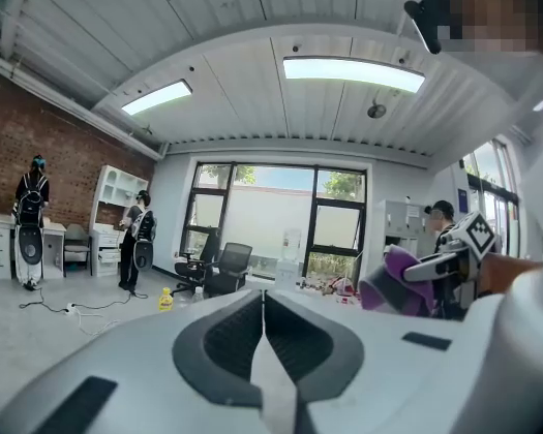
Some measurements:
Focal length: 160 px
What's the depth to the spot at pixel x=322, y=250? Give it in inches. The camera is 103.9 inches from the spot at pixel x=322, y=250.
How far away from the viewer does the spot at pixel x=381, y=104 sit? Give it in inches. Maybe 44.8 inches.
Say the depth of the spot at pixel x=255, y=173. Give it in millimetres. Roughly 3059 millimetres.
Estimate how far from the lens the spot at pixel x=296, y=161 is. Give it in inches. Depth: 109.5 inches.
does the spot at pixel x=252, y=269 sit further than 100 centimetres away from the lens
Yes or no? Yes.
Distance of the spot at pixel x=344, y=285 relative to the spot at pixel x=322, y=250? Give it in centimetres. Around 69.7 centimetres.
